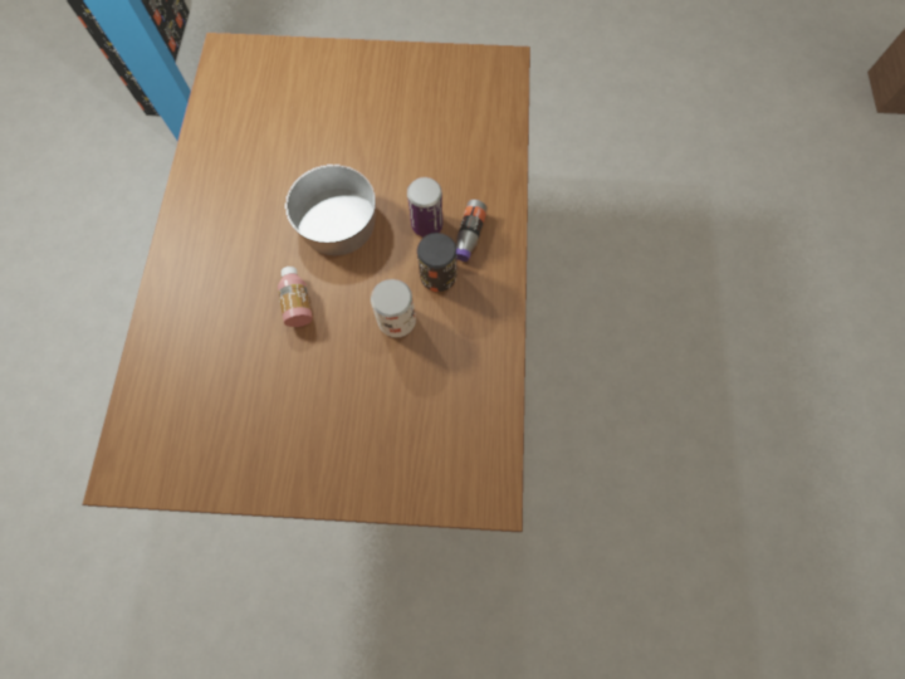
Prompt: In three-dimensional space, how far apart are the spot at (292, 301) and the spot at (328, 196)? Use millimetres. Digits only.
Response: 266

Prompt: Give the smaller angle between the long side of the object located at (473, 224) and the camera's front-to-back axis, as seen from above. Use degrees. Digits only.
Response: 16

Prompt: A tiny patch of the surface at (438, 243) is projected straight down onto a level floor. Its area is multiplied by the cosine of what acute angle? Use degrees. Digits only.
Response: 0

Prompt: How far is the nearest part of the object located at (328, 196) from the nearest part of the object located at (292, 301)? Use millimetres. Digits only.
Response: 56

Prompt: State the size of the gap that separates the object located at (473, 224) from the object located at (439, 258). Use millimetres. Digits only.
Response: 10

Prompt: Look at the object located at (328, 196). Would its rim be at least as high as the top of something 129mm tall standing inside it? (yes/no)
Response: No.

